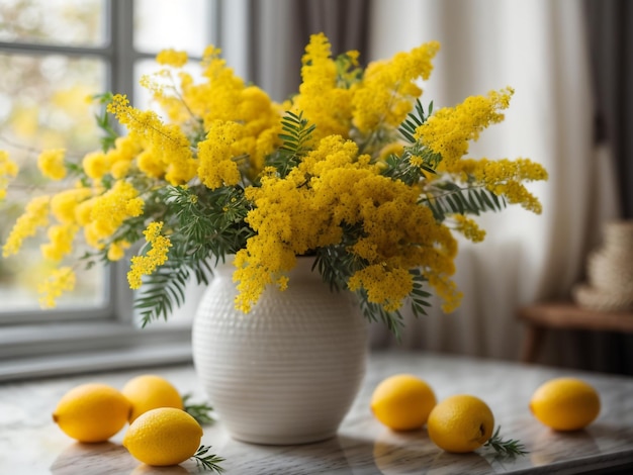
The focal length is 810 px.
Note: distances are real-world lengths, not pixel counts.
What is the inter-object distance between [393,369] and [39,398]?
2.25 feet

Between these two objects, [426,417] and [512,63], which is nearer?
[426,417]

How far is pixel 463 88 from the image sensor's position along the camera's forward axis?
205 centimetres

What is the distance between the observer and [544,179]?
3.18 feet

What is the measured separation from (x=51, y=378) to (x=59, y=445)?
22.1 inches

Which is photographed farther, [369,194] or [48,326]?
[48,326]

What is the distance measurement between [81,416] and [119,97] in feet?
1.29

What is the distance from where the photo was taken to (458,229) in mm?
1014

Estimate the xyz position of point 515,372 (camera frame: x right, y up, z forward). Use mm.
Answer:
(378, -257, 1544)

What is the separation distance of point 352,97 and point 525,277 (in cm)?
121

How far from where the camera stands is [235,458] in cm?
95

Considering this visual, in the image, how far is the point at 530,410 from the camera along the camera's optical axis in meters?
1.20

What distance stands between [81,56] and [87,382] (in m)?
0.78

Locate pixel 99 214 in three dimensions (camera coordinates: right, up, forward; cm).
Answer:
(-25, 3, 92)

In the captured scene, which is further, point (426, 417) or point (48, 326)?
point (48, 326)

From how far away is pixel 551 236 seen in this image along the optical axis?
81.1 inches

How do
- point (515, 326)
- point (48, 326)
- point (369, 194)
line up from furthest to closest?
point (515, 326) → point (48, 326) → point (369, 194)

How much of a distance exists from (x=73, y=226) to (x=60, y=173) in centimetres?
7

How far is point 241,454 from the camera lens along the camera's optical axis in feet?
3.18

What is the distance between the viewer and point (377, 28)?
2.06m

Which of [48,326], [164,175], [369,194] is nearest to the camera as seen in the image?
[369,194]

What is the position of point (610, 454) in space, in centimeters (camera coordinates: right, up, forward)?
(36, -27, 99)

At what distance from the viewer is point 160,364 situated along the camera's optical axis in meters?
1.71
